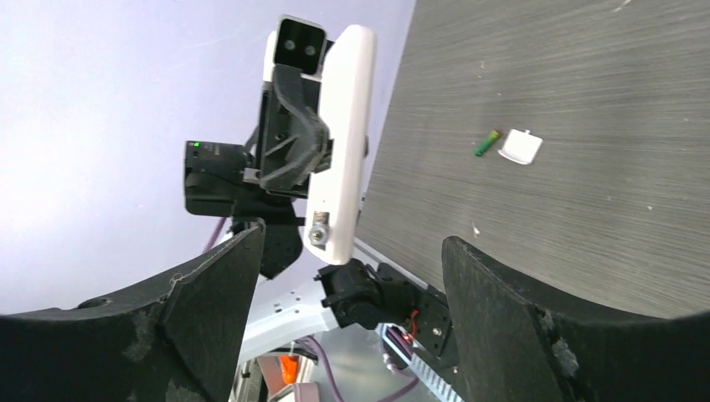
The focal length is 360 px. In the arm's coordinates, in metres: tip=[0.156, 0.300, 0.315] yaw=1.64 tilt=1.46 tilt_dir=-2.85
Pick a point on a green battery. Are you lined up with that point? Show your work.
Green battery: at (494, 136)
Going straight down, the gripper lands at: (696, 304)
Offset right in the picture ≈ -0.133 m
Offset up in the picture ≈ 0.235 m
Picture right, in the arm's axes = (cos(yaw), sin(yaw)) = (cos(1.64), sin(1.64)) = (-0.069, 0.998)
Picture up, in the arm's axes = (-sin(yaw), cos(yaw)) = (-0.998, -0.069)
Move = offset right × picture right + offset up × picture up = -0.133 × (-0.069, 0.998) + 0.235 × (-0.998, -0.069) = (-0.225, -0.149) m
Goal = tip + move = (0.156, 0.300) + (-0.225, -0.149) = (-0.069, 0.151) m
Distance to move = √((-0.225)² + (-0.149)²) = 0.270 m
Lined up (within 0.02 m)? 0.270 ≥ 0.02, so no
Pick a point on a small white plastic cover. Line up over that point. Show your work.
Small white plastic cover: at (521, 146)
Going straight down, the gripper lands at: (696, 304)
Offset right in the picture ≈ -0.105 m
Offset up in the picture ≈ 0.204 m
Picture right, in the arm's axes = (cos(yaw), sin(yaw)) = (cos(1.64), sin(1.64)) = (-0.069, 0.998)
Picture up, in the arm's axes = (-sin(yaw), cos(yaw)) = (-0.998, -0.069)
Move = offset right × picture right + offset up × picture up = -0.105 × (-0.069, 0.998) + 0.204 × (-0.998, -0.069) = (-0.196, -0.119) m
Goal = tip + move = (0.156, 0.300) + (-0.196, -0.119) = (-0.040, 0.181) m
Distance to move = √((-0.196)² + (-0.119)²) = 0.229 m
Lined up to begin with (within 0.02 m)? 0.229 ≥ 0.02, so no
